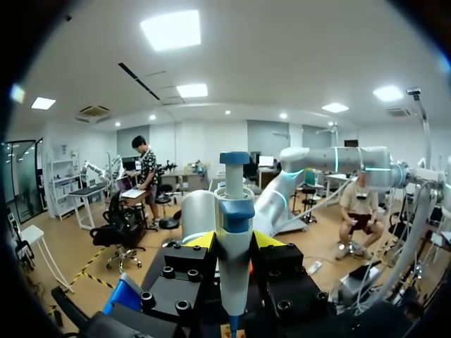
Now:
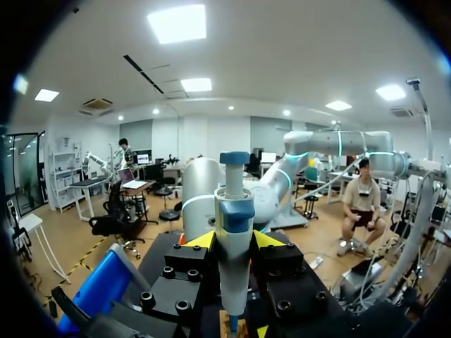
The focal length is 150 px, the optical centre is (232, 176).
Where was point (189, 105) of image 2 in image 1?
[185, 110]
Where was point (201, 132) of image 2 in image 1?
[198, 137]
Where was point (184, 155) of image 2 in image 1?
[181, 161]
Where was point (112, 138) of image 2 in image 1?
[109, 144]
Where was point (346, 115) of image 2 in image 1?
[343, 116]
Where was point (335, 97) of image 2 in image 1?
[332, 100]
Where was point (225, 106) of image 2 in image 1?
[222, 111]
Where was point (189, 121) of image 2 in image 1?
[186, 126]
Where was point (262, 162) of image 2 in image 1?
[260, 165]
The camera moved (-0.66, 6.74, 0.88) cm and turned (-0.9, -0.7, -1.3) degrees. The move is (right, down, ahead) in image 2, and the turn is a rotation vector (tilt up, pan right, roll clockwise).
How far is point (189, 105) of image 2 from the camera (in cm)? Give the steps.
Match in image 1: (185, 110)
Lens distortion: too large to triangulate
Depth by eye ≈ 376.0 cm
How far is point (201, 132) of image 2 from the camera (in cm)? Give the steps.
Match in image 1: (198, 137)
Lens distortion: small
Without the rotation = (198, 137) rotated by (0.9, 0.7, 1.3) degrees = (201, 134)
Parallax in y = 134 - 132 = 2 px, too small to triangulate
Depth by eye ≈ 497.6 cm
